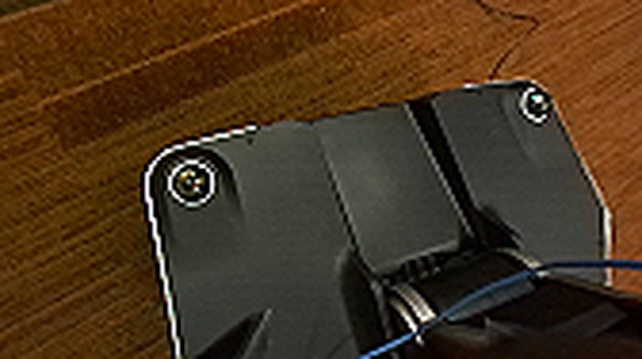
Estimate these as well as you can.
[request] How far from the camera would you say the spot at (406,97) is (centimetres)? No need to be exact.
[reply] 84
[request] From the camera, how far is the spot at (613,21) (centimetres)? No need to be exact.
[reply] 102
[request] What's nearer the camera in this picture, the spot at (238,315) or the spot at (32,315)?
[reply] spot at (238,315)
[request] How far back from the lens is the spot at (387,82) (centimetres)? No need to be exact.
[reply] 83
[request] The spot at (66,78): less than 110 cm from camera? Return a boolean.
[reply] true
[request] What's the distance from my viewpoint to the spot at (456,196) (centimetres)? No need to be exact.
[reply] 52
[request] Let me check the distance from the spot at (32,315) to the spot at (613,21). Give it in centimetres. No need to be exact.
[reply] 160
